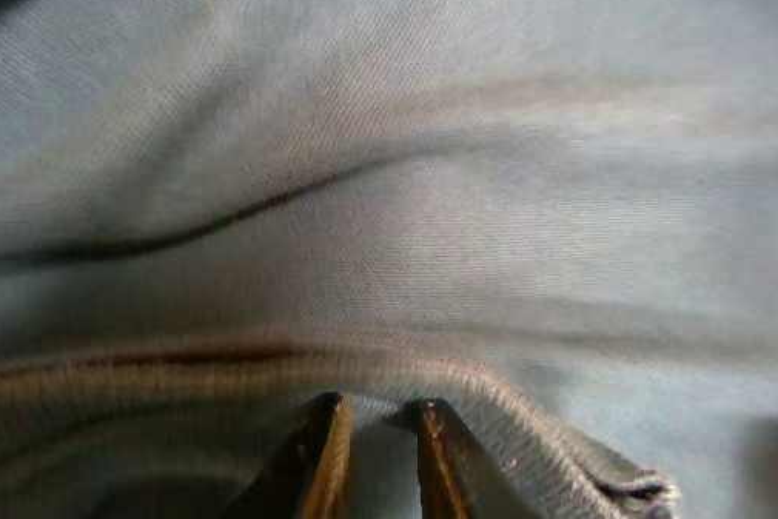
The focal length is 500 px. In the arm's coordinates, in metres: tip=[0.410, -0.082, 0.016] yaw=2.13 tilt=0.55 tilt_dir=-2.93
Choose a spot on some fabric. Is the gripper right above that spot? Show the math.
Fabric: pixel (535, 157)
Where the gripper would land: (367, 396)
Gap right in the picture ≈ 0.043 m
Gap up in the picture ≈ 0.057 m
Picture right, in the arm's axes = (cos(yaw), sin(yaw)) = (cos(2.13), sin(2.13)) = (-0.531, 0.848)
Picture up, in the arm's axes = (-sin(yaw), cos(yaw)) = (-0.848, -0.531)
Move = gap right · picture right + gap up · picture up = 0.043 · (-0.531, 0.848) + 0.057 · (-0.848, -0.531) = (-0.071, 0.006) m
New position = tip + move = (0.410, -0.082) + (-0.071, 0.006) = (0.339, -0.076) m
Distance to move = √((-0.071)² + 0.006²) = 0.071 m
Lined up (within 0.02 m)? 0.071 ≥ 0.02, so no
